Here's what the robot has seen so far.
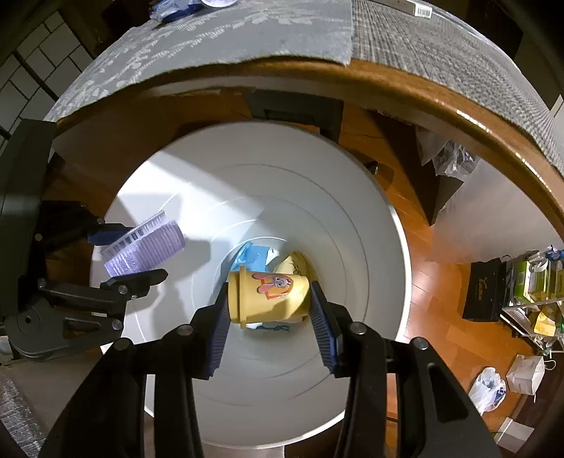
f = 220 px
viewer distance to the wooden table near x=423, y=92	5 centimetres
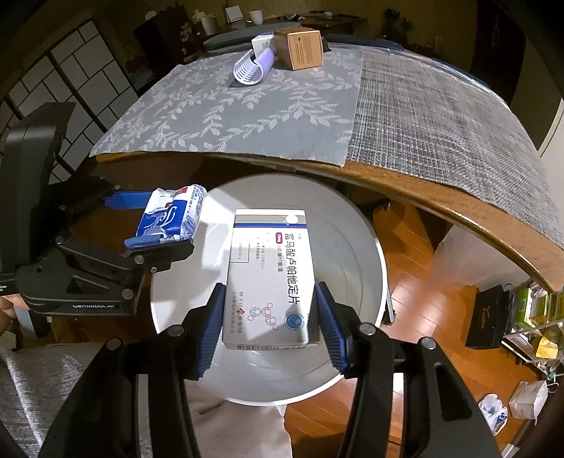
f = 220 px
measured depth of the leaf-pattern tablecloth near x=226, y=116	20 centimetres
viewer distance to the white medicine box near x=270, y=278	12 centimetres
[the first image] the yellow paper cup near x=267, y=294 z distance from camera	10 centimetres
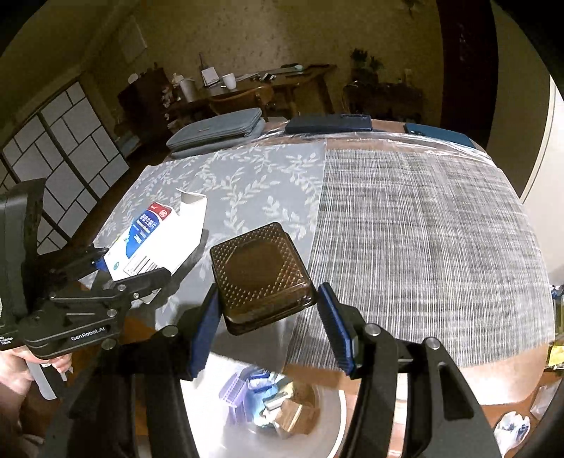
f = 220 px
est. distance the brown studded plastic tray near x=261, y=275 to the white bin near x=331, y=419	12 centimetres
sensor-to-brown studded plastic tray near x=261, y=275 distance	11 centimetres
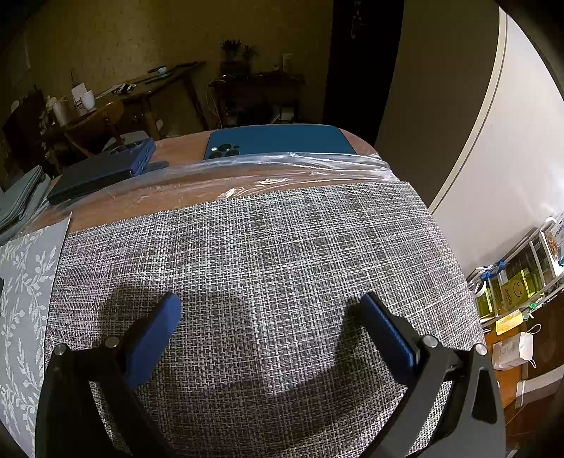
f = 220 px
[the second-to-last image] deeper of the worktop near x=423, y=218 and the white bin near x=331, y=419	the worktop
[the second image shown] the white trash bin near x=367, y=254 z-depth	23 centimetres
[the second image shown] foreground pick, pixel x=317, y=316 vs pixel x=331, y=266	pixel x=317, y=316
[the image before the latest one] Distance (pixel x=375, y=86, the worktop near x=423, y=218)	148 centimetres
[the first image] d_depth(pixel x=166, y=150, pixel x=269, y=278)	7 centimetres
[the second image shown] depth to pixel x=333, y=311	9 centimetres
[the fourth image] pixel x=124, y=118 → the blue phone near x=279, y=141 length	119 centimetres
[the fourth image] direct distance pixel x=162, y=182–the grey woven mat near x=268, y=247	11 centimetres
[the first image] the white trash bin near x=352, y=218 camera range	18 centimetres
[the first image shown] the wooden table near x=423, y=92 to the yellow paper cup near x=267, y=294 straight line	11 centimetres
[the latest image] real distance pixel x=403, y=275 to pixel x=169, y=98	183 centimetres
